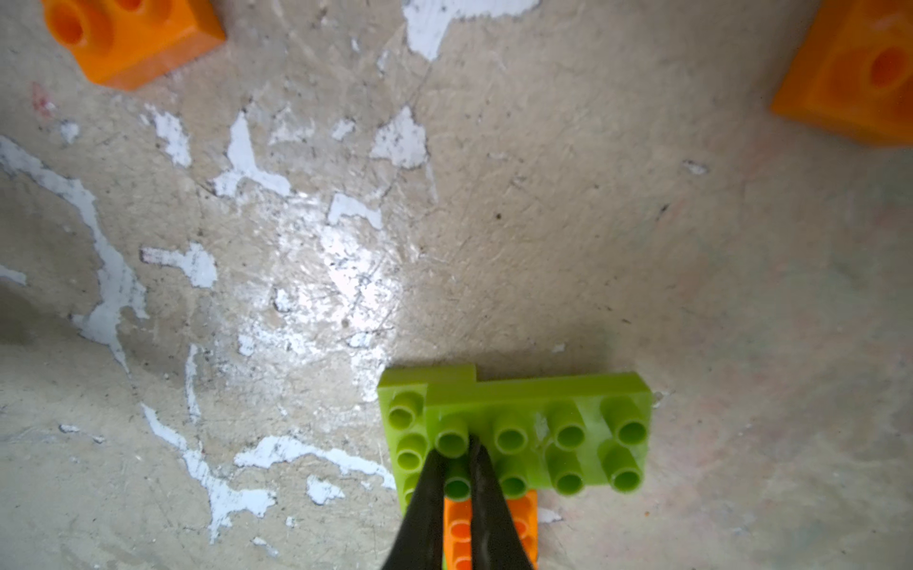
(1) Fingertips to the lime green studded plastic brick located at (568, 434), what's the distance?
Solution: ~3.4 centimeters
